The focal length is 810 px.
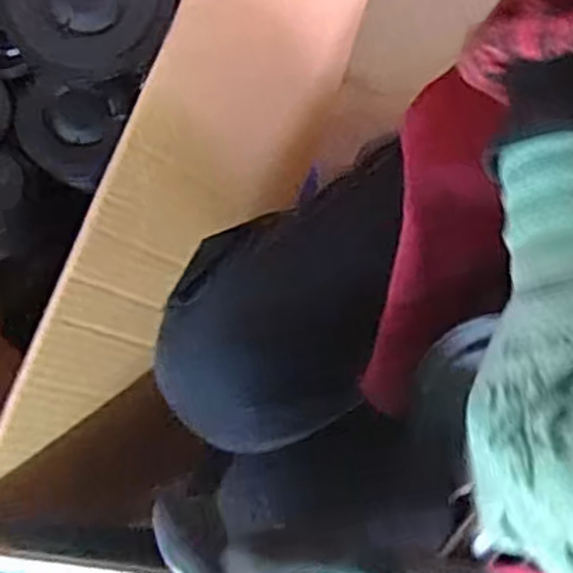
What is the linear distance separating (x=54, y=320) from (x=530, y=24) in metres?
0.44

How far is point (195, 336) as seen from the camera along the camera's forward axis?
1.497ft

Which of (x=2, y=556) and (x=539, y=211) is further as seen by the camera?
(x=2, y=556)

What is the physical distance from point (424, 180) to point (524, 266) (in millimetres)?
179

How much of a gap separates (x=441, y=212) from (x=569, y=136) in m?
0.18

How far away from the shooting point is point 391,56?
1.72 meters

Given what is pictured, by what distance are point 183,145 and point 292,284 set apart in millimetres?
234

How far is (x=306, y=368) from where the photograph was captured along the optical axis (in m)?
0.46

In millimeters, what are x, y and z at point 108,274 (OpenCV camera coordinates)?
(-133, -11, 627)

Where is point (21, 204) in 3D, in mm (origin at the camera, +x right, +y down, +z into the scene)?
(-251, -81, 787)

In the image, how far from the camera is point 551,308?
24.4cm

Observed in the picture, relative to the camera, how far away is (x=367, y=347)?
460 millimetres

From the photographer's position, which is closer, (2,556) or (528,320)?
(528,320)

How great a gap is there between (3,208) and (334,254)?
0.44 meters

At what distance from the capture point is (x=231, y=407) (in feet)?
1.48

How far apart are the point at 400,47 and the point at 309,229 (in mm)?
1370

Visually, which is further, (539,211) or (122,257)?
(122,257)

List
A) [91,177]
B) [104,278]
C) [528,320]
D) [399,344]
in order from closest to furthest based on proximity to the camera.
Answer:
[528,320] < [399,344] < [104,278] < [91,177]

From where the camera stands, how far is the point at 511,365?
10.11 inches

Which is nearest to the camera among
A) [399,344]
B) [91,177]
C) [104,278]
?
[399,344]

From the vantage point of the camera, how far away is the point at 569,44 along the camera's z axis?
0.818ft

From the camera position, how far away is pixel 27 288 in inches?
37.20

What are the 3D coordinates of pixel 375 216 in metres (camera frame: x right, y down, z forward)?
(0.052, -0.041, 0.470)
